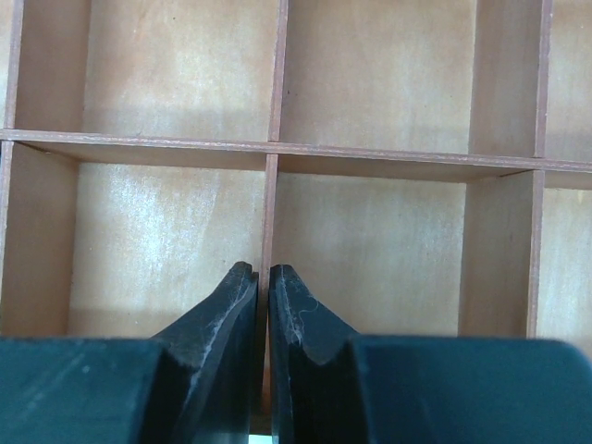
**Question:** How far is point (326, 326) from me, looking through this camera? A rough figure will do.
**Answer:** About 9 centimetres

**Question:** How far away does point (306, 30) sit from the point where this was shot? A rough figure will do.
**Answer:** About 17 centimetres

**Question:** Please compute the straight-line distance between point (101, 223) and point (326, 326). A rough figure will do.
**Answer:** About 12 centimetres

